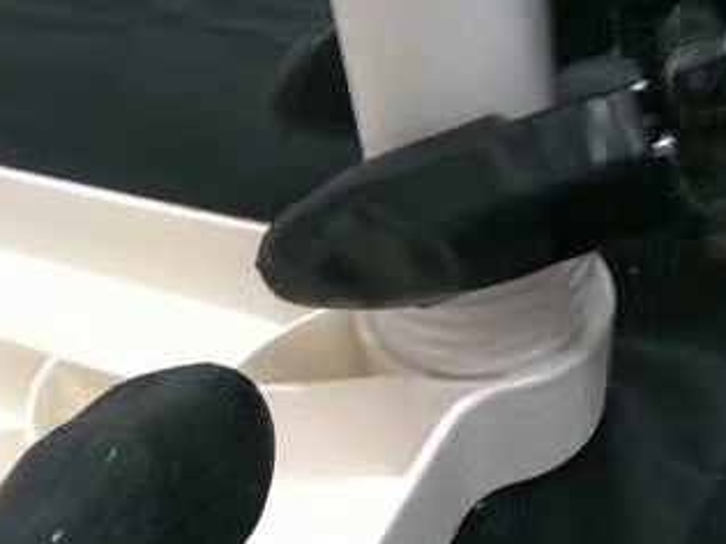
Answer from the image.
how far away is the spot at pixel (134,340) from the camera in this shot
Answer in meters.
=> Around 0.210 m.
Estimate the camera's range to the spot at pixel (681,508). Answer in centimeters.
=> Around 18.5 cm.
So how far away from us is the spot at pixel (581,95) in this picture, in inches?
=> Around 5.8 in.
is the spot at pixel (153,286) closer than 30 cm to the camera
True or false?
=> True.
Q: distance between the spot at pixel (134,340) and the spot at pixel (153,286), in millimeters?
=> Around 26 mm.
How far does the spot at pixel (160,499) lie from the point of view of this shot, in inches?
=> Around 2.9 in.
